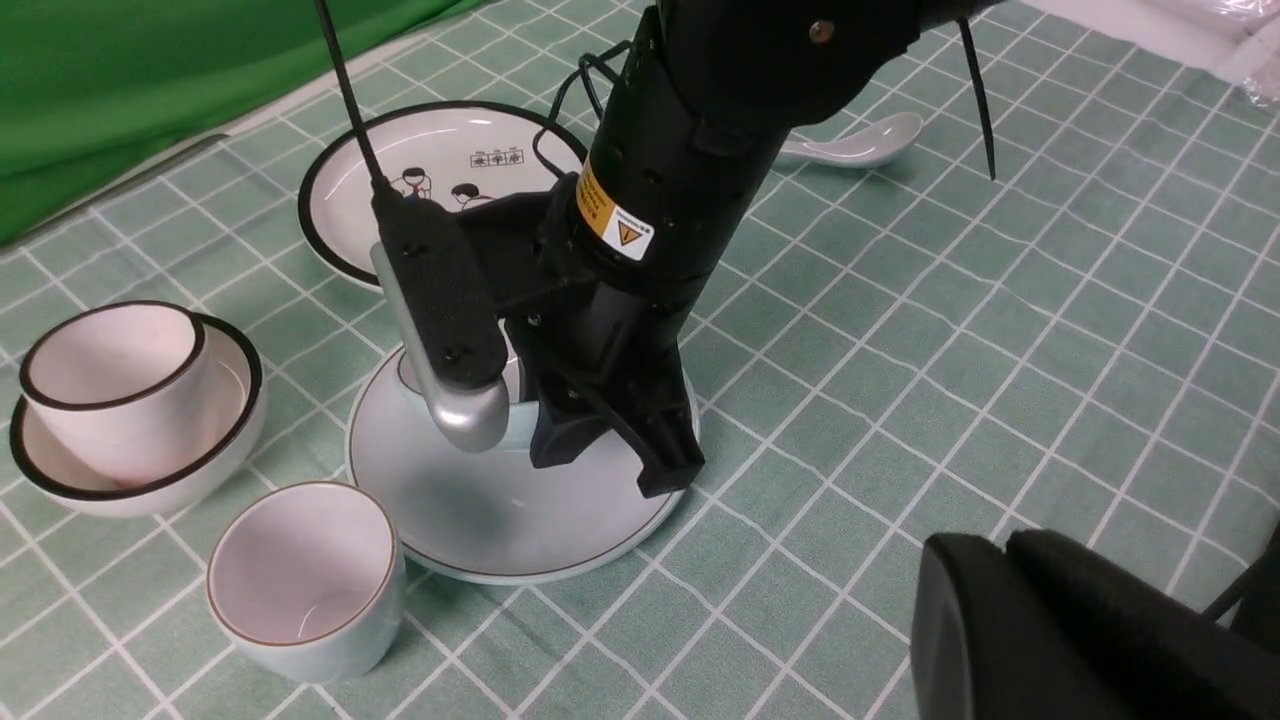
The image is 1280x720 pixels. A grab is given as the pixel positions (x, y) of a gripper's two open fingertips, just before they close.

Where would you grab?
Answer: [[227, 671], [426, 554]]

